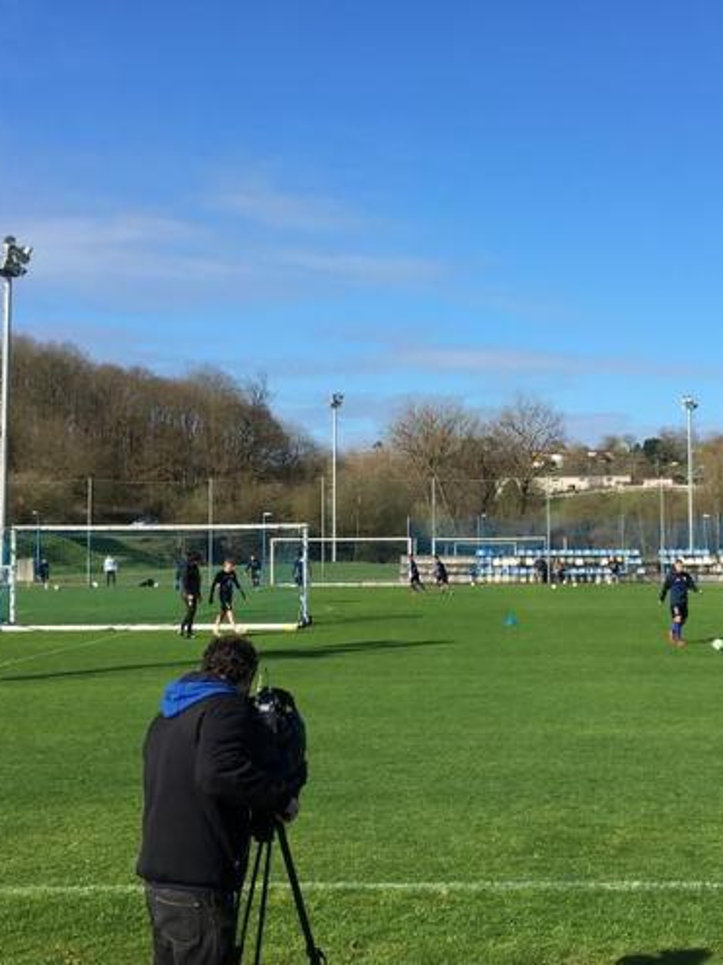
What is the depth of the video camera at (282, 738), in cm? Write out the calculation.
Opposite edges: (266, 686), (301, 790)
Physical span ≈ 38.5 cm
Span in pixels = √((301 − 266)² + (790 − 686)²) = 110 px
Focal length ≈ 1200 px
Distance from the camera = focal length × physical span / span in pixels = 1200 × 38.5 / 110 = 420.0 cm
